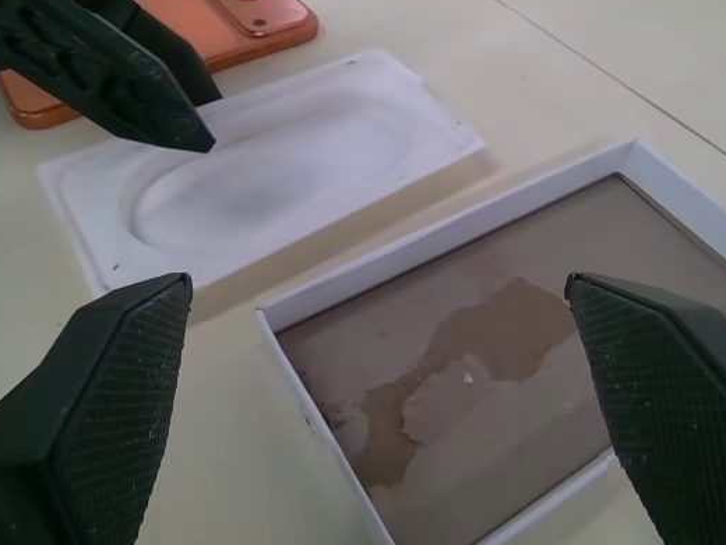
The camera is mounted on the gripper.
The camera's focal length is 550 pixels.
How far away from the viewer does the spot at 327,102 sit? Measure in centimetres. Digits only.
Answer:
28.1
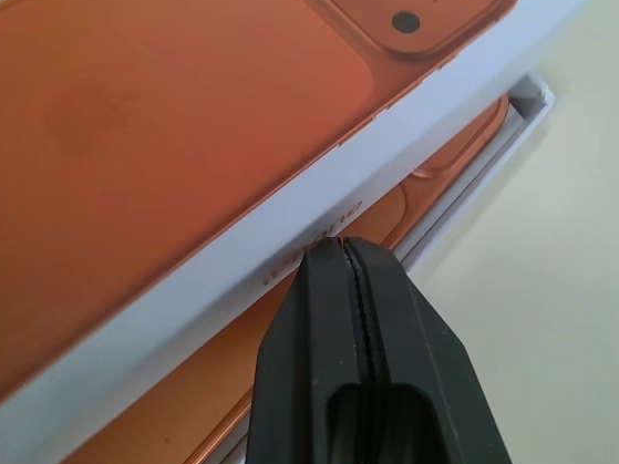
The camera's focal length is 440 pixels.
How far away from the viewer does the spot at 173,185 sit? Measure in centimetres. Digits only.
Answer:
8.7
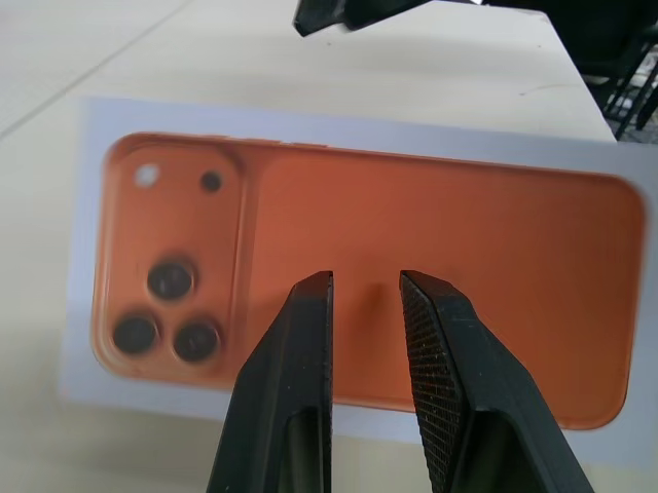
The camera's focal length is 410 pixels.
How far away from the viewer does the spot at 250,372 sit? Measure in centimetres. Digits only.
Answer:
6.6
